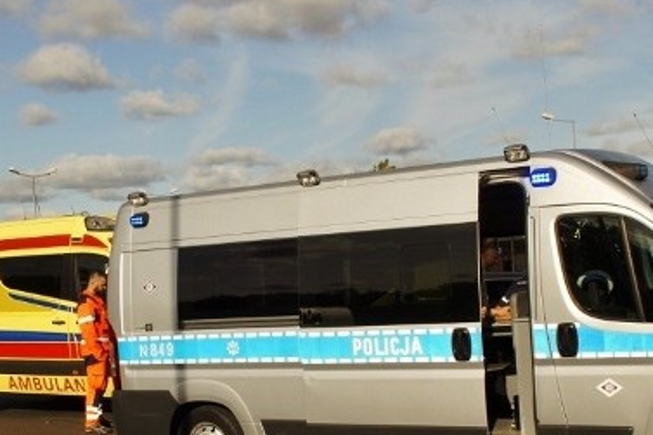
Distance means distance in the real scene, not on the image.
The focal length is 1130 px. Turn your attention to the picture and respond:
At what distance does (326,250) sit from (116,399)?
270 centimetres

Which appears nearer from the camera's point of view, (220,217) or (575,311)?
(575,311)

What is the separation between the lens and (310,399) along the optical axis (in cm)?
945

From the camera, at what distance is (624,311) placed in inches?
325

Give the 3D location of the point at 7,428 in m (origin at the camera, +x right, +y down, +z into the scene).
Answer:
(-4.43, 2.93, 15.26)

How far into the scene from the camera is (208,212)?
33.7 feet

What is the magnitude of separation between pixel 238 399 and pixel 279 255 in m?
1.33

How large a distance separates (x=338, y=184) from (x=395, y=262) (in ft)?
3.02

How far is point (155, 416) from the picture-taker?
10289 millimetres

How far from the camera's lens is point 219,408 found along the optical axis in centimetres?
1009

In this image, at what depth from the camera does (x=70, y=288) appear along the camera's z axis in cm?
1587

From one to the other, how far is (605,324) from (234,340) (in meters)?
3.23

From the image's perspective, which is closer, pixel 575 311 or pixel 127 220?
pixel 575 311

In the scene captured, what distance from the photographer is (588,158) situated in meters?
8.70

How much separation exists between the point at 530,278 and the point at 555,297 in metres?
0.24

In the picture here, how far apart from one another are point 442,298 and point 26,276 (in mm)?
9158

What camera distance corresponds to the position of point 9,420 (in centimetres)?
1641

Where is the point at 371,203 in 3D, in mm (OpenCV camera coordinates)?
(358, -107, 9330)

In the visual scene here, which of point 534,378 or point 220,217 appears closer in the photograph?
point 534,378

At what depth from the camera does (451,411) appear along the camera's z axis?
28.7 ft

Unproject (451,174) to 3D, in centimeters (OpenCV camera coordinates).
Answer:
(96, -33, 901)
